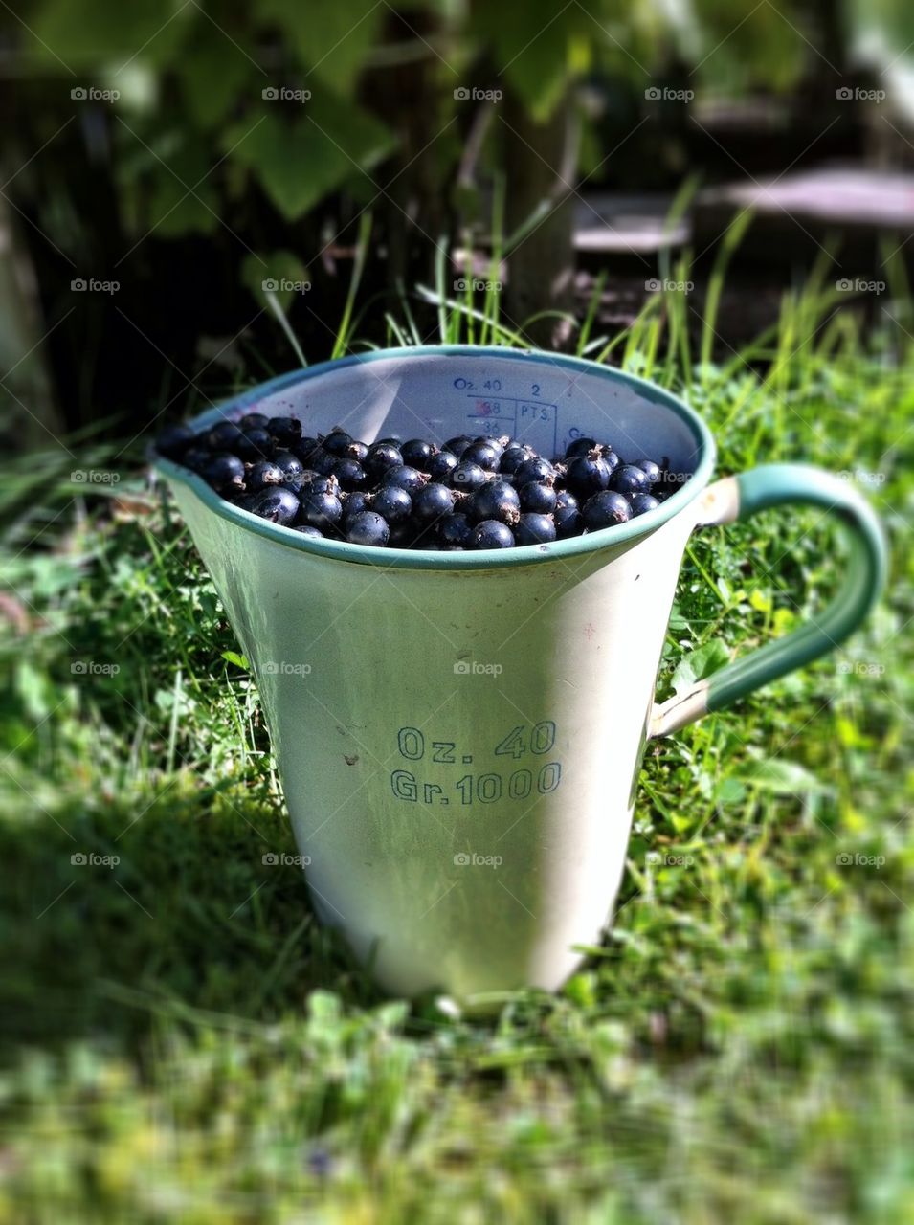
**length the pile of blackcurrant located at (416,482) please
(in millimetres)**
137mm

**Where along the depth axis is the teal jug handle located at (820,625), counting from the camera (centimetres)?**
46.8cm

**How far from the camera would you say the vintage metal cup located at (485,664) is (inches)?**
17.5in

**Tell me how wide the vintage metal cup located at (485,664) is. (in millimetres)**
146mm

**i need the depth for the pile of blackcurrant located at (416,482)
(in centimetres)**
46.7cm

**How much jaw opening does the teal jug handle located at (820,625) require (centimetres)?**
5.1cm

